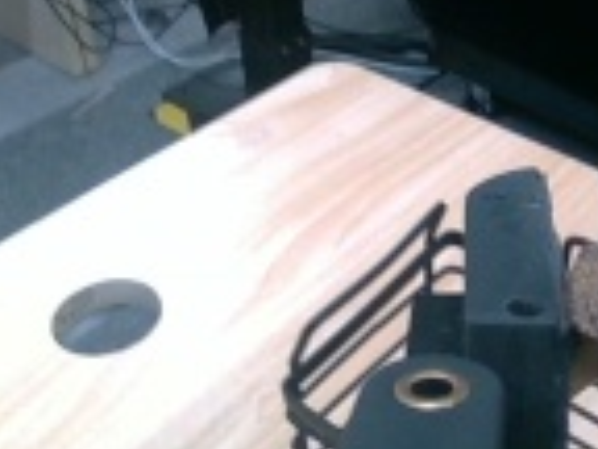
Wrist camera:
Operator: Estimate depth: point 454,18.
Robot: 1.56 m
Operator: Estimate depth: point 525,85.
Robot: 1.50 m
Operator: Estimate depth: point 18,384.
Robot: 0.43 m
